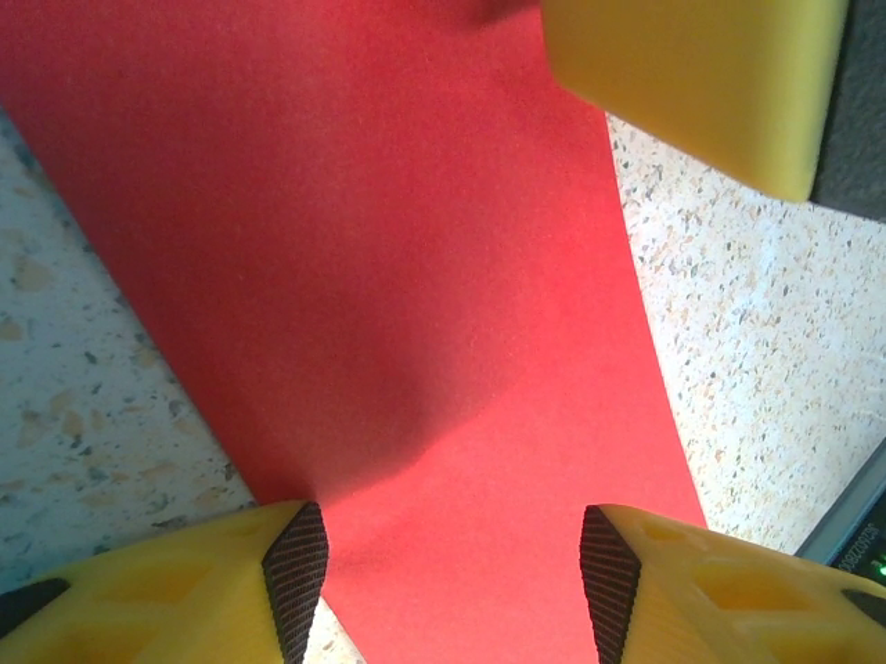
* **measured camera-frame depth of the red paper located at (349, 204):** 84 mm
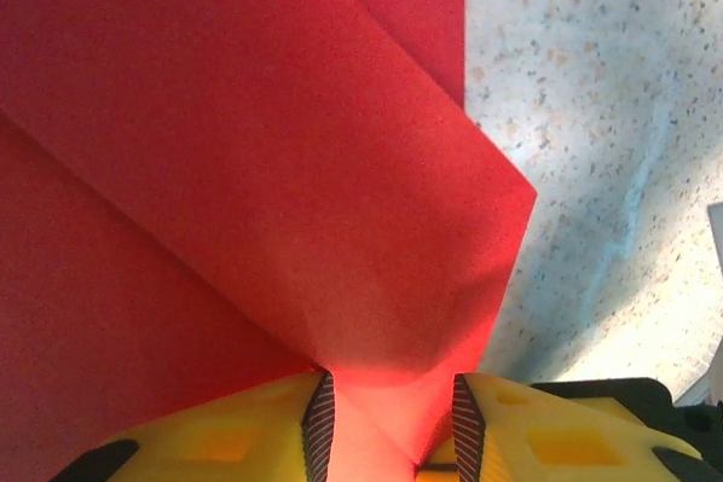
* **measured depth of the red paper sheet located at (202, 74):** 60 mm
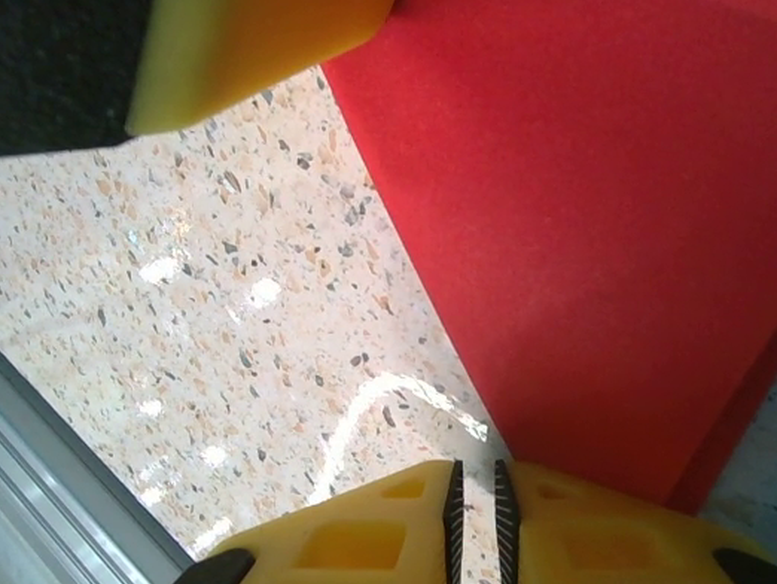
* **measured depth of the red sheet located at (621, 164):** 66 mm
